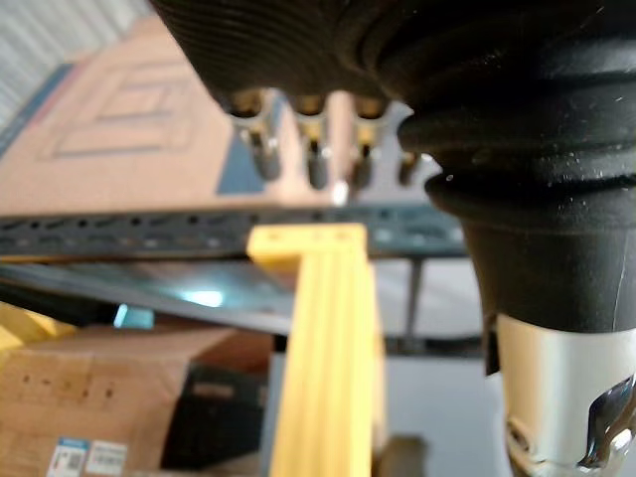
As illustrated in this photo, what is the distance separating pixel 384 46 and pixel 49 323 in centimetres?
60.0

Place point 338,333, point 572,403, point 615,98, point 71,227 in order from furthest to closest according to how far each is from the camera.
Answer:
point 71,227 → point 338,333 → point 572,403 → point 615,98

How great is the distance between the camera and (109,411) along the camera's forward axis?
0.333m

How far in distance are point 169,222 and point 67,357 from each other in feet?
0.838

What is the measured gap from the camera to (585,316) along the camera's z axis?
0.229ft

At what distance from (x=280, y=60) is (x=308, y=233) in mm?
175

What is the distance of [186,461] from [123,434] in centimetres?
7.4

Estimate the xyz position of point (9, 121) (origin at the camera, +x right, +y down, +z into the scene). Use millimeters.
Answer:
(-618, -244, 579)

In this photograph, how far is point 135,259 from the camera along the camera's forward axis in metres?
0.267

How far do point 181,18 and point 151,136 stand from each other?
0.498m

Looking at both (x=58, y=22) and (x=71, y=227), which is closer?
(x=71, y=227)

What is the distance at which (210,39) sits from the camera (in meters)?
0.075

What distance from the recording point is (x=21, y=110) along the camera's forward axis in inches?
23.20

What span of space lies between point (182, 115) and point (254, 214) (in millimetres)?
350

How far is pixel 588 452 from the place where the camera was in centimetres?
8.9

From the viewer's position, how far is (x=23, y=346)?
40.6cm

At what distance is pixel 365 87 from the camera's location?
0.091 meters

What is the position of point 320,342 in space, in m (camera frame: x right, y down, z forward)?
(-0.004, 0.065, 0.206)

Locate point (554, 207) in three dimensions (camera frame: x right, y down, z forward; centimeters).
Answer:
(4.4, -0.8, 5.9)

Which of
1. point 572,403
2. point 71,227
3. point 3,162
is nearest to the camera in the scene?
point 572,403

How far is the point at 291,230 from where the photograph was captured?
25.3cm

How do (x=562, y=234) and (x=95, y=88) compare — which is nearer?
(x=562, y=234)

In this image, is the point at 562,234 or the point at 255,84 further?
the point at 255,84
